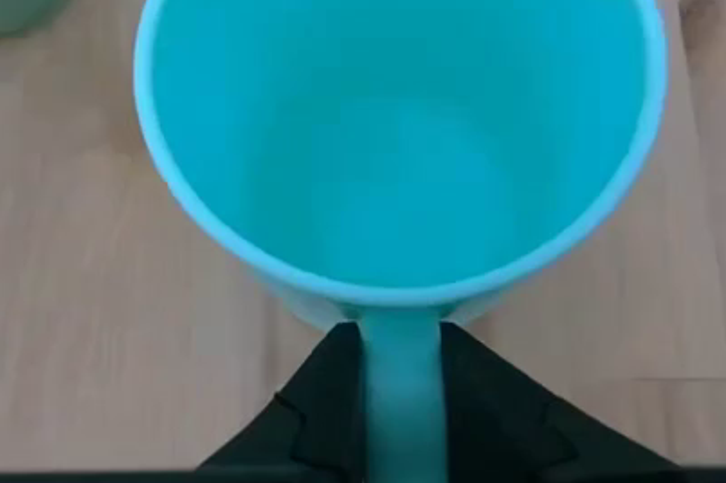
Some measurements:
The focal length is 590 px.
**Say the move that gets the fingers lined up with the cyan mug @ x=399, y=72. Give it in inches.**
Right 0.1 in, up 1.9 in.

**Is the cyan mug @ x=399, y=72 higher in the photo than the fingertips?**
Yes.

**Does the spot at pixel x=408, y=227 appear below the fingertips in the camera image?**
No.

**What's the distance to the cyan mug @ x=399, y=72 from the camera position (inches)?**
Roughly 5.8 in.

